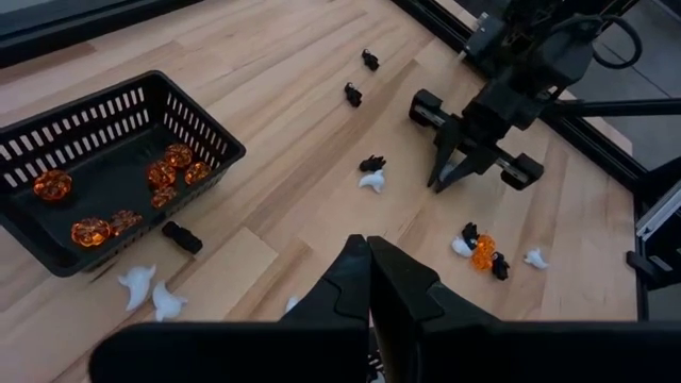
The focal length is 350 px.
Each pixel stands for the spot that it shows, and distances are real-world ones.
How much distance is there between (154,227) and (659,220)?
742 mm

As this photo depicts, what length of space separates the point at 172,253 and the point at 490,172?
0.42 metres

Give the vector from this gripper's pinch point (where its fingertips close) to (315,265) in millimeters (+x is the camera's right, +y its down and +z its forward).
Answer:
(-36, 47, 214)

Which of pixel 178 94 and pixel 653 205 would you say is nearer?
pixel 178 94

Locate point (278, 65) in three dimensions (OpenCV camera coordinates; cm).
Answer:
(-8.3, -16.5, 44.0)

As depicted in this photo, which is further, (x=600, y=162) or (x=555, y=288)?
(x=600, y=162)

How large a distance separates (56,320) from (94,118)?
6.00 inches

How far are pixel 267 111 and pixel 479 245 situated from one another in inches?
11.51

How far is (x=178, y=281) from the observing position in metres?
0.27

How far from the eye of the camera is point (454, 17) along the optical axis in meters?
0.67

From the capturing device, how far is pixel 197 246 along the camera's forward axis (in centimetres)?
28.1

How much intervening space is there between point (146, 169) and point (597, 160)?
732 millimetres

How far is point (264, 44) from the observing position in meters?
0.45

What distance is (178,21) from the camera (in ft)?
1.35

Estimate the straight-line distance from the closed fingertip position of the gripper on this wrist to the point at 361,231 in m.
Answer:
0.25

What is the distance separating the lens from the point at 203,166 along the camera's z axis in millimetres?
319

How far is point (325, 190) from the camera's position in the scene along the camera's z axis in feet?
1.22

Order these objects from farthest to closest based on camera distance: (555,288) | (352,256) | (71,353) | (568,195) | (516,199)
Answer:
1. (568,195)
2. (516,199)
3. (555,288)
4. (71,353)
5. (352,256)

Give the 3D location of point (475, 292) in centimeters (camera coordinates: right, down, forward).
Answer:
(14.6, 10.8, 38.0)

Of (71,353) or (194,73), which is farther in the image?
(194,73)

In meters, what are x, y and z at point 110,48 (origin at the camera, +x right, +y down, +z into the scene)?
(-0.243, -0.152, 0.355)

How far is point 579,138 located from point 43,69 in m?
0.78

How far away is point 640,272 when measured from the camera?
516 mm

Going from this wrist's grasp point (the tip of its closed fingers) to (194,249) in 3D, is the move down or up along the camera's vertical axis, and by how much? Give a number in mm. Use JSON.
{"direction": "down", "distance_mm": 26}

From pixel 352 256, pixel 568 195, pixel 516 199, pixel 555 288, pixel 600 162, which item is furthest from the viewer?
pixel 600 162

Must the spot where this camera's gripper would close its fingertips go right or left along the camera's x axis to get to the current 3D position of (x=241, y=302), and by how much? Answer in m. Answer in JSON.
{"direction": "left", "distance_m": 0.094}

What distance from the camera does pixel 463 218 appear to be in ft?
1.41
